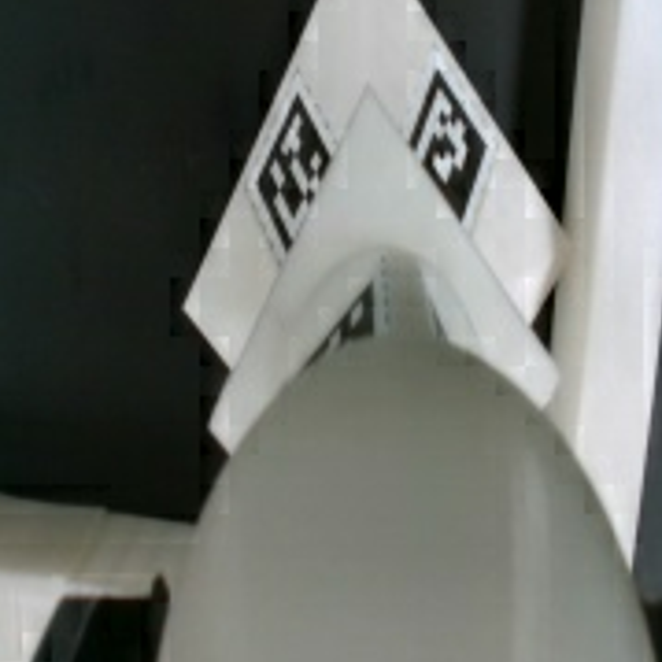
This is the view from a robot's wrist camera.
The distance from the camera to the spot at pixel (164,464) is 0.210 m.
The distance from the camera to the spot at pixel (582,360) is 0.164 m.
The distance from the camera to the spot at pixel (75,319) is 0.205 m.
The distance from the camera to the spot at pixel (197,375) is 0.205 m.
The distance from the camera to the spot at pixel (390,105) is 0.174 m.
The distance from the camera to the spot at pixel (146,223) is 0.199 m.
